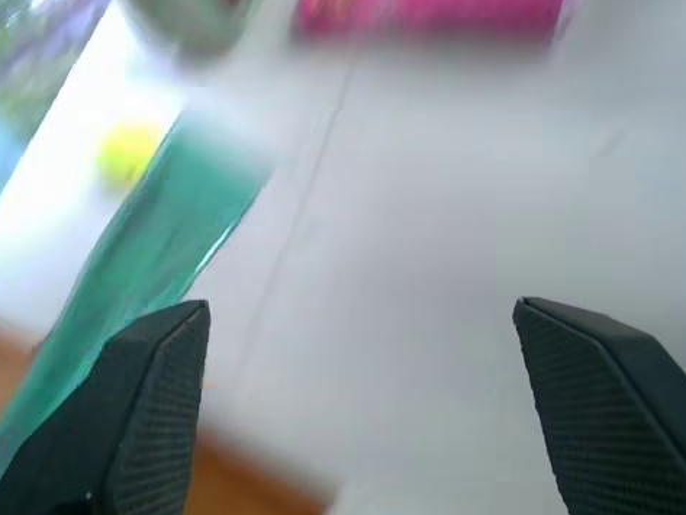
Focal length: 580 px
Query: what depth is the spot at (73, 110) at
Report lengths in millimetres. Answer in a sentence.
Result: Looking through the camera, the spot at (73, 110) is about 620 millimetres away.
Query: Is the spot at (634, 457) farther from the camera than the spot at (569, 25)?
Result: No.
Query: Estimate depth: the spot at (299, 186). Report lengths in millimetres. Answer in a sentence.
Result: From the viewpoint of this photo, the spot at (299, 186) is 436 millimetres away.
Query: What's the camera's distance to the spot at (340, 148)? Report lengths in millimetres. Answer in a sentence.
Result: The spot at (340, 148) has a depth from the camera of 437 millimetres.
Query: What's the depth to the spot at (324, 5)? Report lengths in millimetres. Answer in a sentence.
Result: The camera sees the spot at (324, 5) at a depth of 504 millimetres.
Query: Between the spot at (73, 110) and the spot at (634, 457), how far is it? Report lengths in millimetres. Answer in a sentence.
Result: As the crow flies, the spot at (634, 457) to the spot at (73, 110) is 670 millimetres.
